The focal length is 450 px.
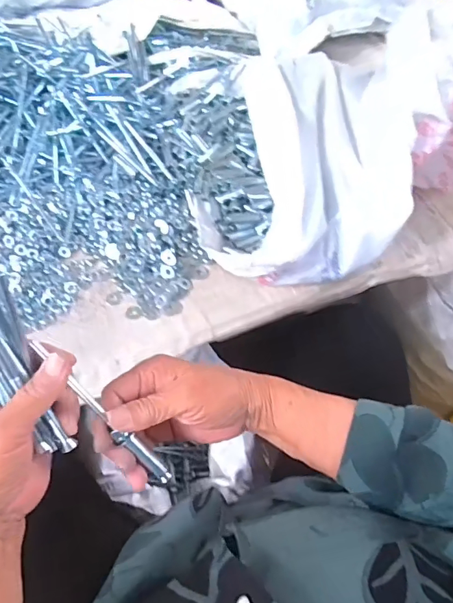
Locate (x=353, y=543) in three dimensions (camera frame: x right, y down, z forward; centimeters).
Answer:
(8.2, 15.6, 29.0)

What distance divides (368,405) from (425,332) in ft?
1.60

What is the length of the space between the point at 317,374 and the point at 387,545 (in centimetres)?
42.6

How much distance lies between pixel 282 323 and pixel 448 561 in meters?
0.48

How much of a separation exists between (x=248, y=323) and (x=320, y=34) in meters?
0.59

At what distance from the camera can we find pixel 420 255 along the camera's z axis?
2.116ft

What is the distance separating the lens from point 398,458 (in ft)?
1.11

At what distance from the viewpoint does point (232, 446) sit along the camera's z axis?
1.898 ft

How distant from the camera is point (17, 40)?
665 mm

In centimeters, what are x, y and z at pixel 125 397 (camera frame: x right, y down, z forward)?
(-7.7, 7.3, 34.2)

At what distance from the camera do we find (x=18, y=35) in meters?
0.66

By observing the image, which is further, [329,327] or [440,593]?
[329,327]

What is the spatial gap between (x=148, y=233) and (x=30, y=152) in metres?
0.21

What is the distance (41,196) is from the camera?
0.60 m

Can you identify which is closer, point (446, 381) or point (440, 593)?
point (440, 593)

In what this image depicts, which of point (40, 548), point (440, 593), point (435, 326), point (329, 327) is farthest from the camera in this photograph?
point (435, 326)

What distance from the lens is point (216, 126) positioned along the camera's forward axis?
2.163 feet

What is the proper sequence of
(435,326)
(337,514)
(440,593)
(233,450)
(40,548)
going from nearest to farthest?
(440,593), (337,514), (40,548), (233,450), (435,326)

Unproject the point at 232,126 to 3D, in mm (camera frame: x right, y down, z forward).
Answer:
(9, -250, 645)

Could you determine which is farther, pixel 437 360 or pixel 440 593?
pixel 437 360

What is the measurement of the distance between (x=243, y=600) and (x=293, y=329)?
496 millimetres

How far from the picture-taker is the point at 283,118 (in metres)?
0.60

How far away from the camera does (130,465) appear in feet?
1.08
